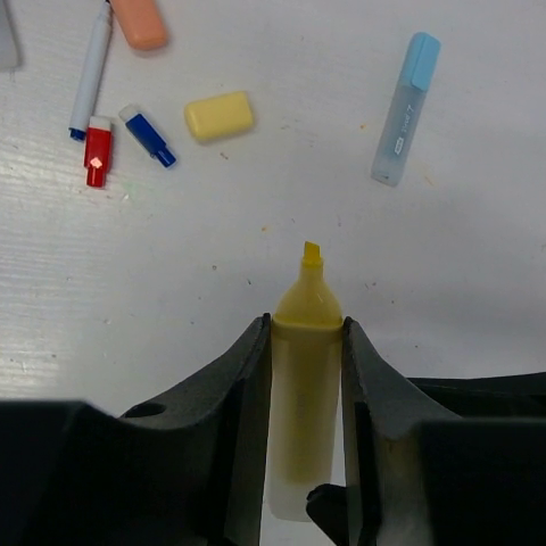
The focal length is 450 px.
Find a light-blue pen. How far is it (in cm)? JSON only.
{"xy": [414, 80], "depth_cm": 33.3}
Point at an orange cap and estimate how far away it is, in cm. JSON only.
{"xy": [139, 17], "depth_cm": 25.9}
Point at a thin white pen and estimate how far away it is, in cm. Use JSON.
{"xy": [93, 65], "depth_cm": 26.4}
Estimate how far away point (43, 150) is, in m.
0.261
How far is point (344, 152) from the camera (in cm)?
33.3
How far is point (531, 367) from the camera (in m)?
0.423
